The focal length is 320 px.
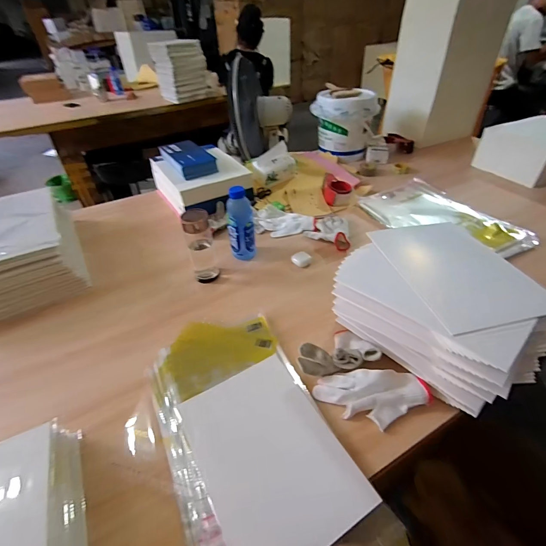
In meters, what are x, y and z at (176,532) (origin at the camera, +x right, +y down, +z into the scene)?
(-0.132, 0.357, 0.435)

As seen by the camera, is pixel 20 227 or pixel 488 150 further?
pixel 488 150

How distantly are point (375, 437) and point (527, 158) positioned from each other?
123.0 centimetres

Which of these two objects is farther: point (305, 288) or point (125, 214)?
point (125, 214)

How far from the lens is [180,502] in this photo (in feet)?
1.50

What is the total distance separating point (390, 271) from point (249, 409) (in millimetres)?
341

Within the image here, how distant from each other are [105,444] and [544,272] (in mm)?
1112

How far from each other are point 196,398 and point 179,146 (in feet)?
3.04

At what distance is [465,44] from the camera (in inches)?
54.25

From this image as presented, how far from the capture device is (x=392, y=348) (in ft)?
1.91

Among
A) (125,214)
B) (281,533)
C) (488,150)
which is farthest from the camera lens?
(488,150)

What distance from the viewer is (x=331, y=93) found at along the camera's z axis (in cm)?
131.9

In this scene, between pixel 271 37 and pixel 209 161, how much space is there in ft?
5.33

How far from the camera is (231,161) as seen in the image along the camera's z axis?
1.10 meters

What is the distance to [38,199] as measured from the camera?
930mm

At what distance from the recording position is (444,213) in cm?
101.7

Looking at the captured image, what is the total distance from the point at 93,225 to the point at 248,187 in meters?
0.54

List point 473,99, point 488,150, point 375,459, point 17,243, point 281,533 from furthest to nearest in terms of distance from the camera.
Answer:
point 473,99 → point 488,150 → point 17,243 → point 375,459 → point 281,533

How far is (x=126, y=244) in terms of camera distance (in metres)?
0.90

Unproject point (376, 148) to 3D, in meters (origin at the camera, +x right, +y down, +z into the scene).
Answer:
(0.437, -0.522, 1.334)

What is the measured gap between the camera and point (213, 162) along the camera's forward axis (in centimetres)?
107.7

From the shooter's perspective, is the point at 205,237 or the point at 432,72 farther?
the point at 432,72

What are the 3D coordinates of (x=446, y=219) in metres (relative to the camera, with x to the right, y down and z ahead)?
(0.538, -0.167, 0.984)
